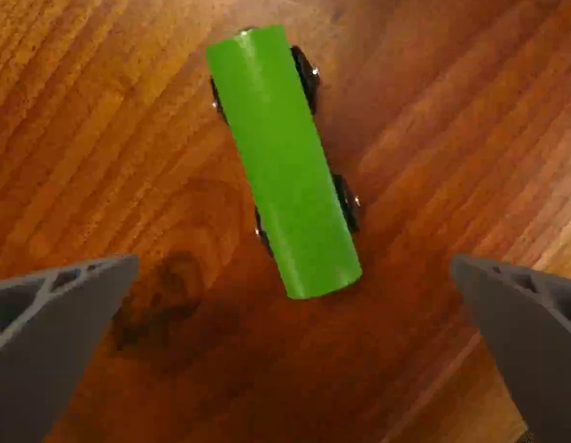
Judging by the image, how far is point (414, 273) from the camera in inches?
6.55

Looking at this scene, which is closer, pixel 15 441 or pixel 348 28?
pixel 15 441

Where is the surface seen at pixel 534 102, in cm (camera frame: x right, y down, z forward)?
(8.5, -3.8, 15.0)

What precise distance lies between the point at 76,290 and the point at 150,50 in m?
0.088

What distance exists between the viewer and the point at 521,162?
0.155 m

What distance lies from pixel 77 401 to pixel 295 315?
0.300ft

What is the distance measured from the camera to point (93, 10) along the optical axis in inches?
5.69

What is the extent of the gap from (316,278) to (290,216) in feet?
0.058

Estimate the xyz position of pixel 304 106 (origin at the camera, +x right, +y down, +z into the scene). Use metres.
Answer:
(0.005, -0.029, 0.118)

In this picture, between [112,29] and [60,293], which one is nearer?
[60,293]

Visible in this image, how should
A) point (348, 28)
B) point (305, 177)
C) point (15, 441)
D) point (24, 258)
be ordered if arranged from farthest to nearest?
point (24, 258)
point (348, 28)
point (305, 177)
point (15, 441)

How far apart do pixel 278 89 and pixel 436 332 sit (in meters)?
0.108

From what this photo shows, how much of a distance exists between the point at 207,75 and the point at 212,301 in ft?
0.257

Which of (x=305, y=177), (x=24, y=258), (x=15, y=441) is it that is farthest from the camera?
(x=24, y=258)

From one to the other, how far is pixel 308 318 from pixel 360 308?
0.019m

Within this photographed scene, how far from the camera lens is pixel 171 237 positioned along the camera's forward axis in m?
0.165

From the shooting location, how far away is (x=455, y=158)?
0.156 m

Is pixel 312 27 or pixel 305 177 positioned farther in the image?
pixel 312 27

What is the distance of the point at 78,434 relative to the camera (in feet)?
0.613

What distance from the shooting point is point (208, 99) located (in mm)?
152

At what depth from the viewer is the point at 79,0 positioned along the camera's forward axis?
14.4cm

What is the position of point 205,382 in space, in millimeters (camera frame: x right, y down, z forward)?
(-29, 60, 179)

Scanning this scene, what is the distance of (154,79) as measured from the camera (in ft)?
0.493
